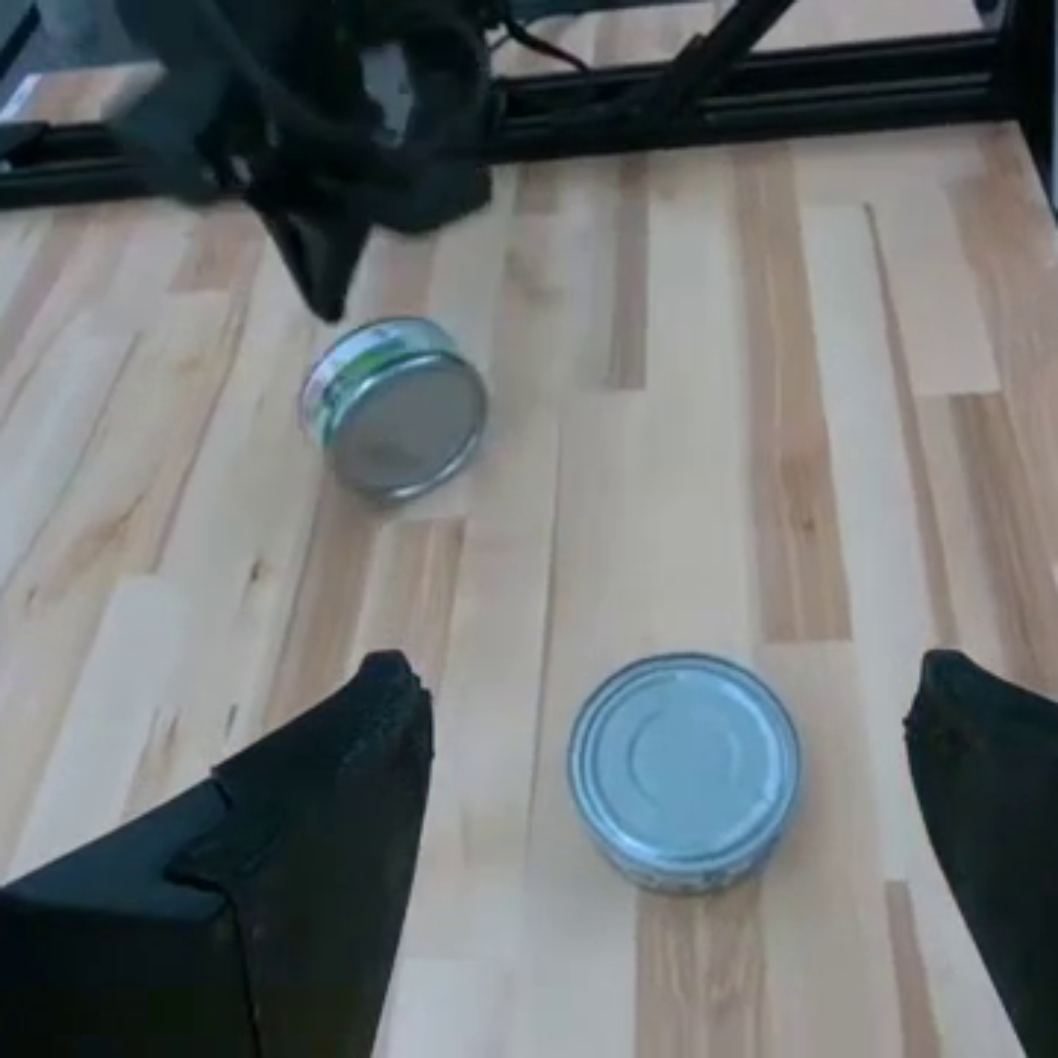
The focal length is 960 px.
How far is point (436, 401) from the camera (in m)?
0.460
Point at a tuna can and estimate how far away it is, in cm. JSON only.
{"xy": [683, 739], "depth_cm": 35.8}
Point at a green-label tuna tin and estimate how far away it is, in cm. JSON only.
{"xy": [389, 392], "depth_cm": 44.3}
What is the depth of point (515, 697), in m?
0.415
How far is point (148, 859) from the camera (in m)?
0.062
